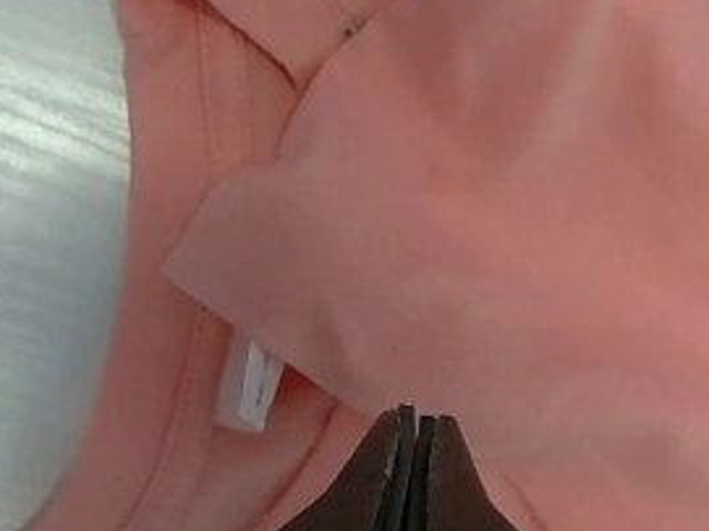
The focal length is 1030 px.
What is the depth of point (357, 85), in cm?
23.3
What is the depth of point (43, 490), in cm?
23.6
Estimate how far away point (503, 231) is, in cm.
24.1
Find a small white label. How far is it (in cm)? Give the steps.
Location: (244, 380)
Endpoints: (233, 426), (261, 347)
Size in the image = sqrt((261 - 233)**2 + (426 - 347)**2) = 84 px
Physical size ~ 2.0 cm
Depth = focal length * physical size / size in the image = 1030 * 2.0 / 84 = 24.5 cm
